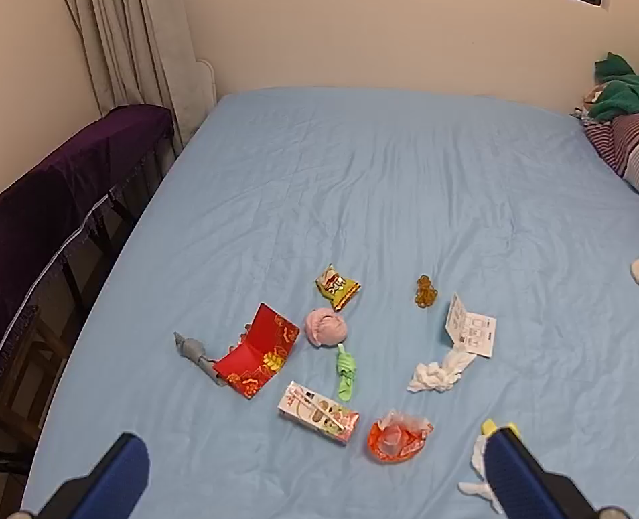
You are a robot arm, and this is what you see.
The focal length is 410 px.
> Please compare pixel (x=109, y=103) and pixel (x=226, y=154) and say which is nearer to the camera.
Pixel (x=226, y=154) is closer.
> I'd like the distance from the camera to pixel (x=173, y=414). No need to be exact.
Estimated at 62 cm.
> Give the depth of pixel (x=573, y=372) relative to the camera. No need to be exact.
63 cm or so.
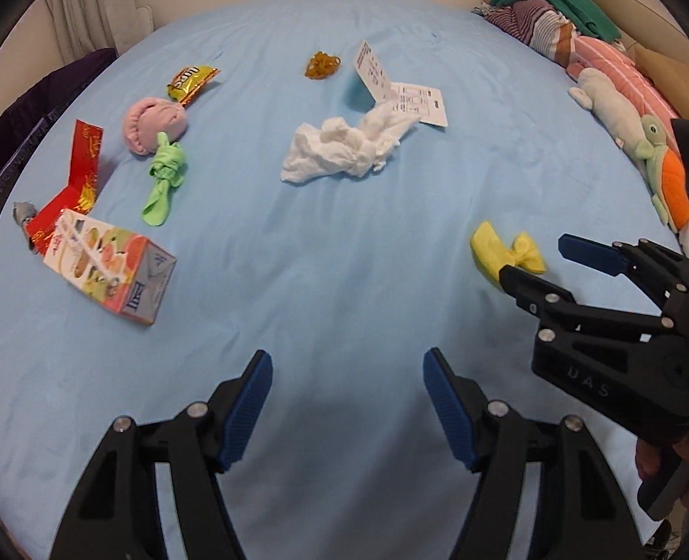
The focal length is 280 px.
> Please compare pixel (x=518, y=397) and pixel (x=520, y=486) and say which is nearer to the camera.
Pixel (x=520, y=486) is closer.
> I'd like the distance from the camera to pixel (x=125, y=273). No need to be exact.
Estimated at 12 cm.
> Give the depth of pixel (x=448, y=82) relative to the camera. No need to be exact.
28 cm or so.
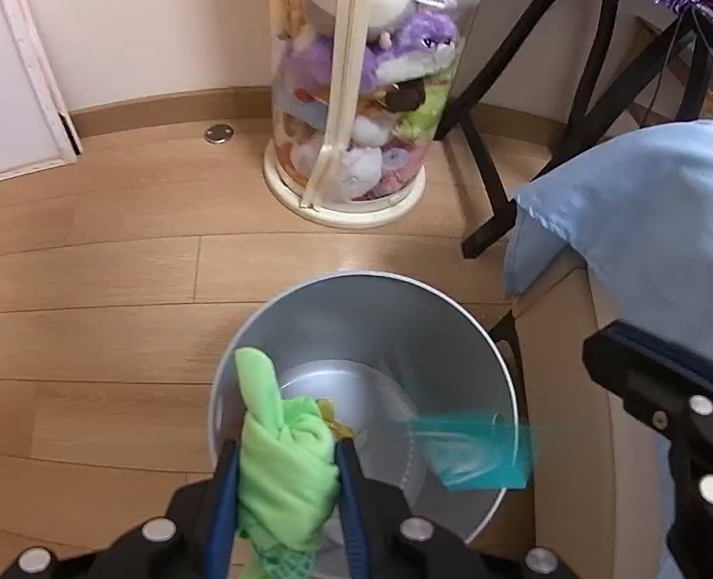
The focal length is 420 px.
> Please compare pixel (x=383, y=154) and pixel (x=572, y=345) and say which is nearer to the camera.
Pixel (x=572, y=345) is closer.
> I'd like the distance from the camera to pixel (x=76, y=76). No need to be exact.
Estimated at 60 cm.
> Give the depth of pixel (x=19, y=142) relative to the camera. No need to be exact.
62 cm or so.
